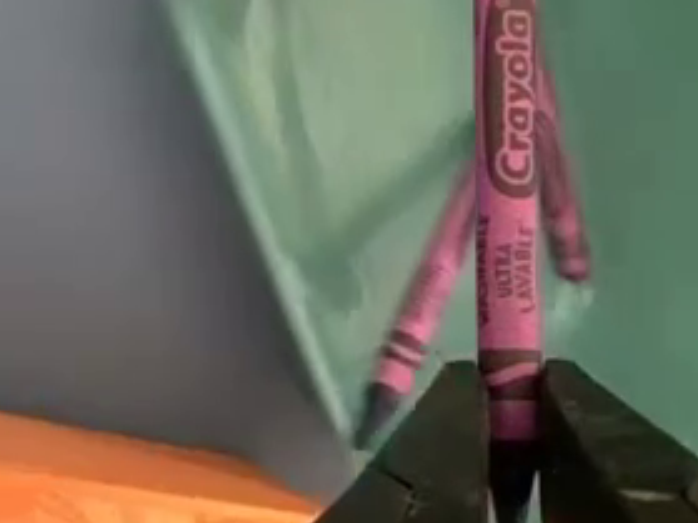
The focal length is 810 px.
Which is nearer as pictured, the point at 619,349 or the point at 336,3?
the point at 336,3

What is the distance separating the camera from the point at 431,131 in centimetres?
19.4

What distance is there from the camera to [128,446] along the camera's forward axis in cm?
16.0

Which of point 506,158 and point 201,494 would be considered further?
point 201,494

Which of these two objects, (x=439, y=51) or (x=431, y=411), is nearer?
(x=431, y=411)

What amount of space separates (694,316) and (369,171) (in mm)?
86

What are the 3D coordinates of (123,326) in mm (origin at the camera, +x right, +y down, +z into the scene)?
(-46, 14, 174)

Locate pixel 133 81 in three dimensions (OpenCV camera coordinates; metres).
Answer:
(-0.042, -0.035, 0.166)

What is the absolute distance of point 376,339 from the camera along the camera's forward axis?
0.20 meters

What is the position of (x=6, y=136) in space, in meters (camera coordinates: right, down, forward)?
(-0.063, -0.023, 0.158)

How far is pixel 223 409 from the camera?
18.6 cm

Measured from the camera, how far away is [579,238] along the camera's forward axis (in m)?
0.21

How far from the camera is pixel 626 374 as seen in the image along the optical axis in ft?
0.66

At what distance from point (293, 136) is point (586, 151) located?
0.252ft

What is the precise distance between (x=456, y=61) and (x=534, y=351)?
11.3 cm

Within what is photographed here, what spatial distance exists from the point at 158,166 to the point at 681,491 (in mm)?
130

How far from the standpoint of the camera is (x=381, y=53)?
185mm

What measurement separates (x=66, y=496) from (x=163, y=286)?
2.61 inches

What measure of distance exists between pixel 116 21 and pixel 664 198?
0.13 m

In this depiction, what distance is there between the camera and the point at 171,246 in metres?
0.17

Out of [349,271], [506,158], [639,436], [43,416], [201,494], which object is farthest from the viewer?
[349,271]

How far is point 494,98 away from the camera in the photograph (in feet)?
0.34

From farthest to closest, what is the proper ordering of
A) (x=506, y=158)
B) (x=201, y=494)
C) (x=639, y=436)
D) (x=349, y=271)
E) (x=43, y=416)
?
(x=349, y=271), (x=43, y=416), (x=201, y=494), (x=506, y=158), (x=639, y=436)
